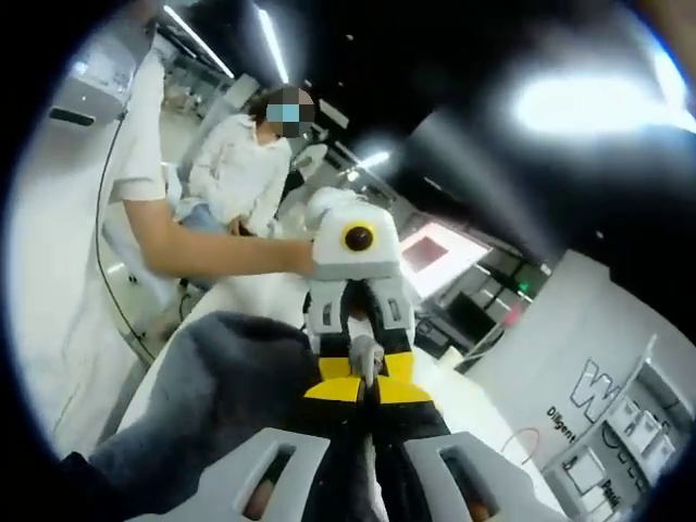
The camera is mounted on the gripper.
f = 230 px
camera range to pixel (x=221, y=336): 0.217 meters
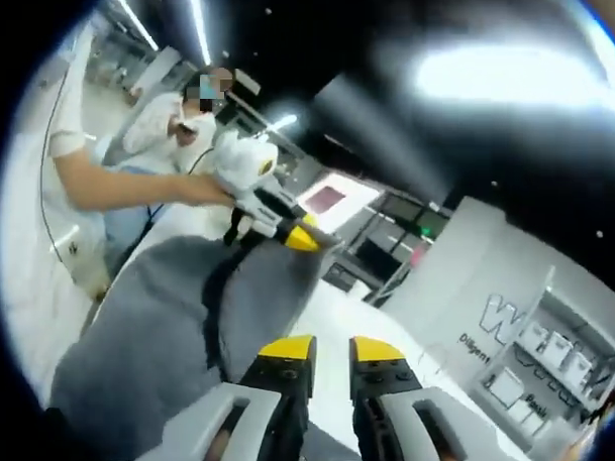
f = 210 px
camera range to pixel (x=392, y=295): 2.576 meters
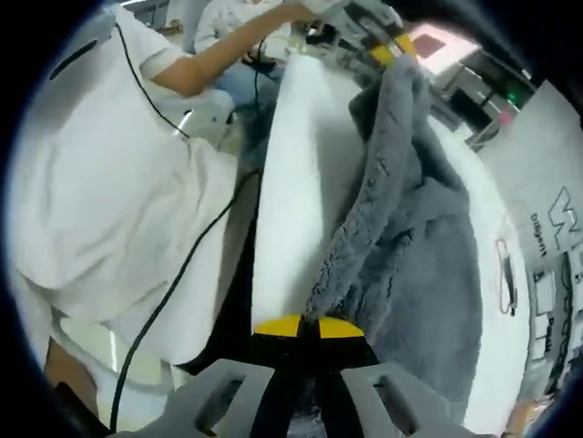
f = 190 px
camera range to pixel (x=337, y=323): 0.095 meters
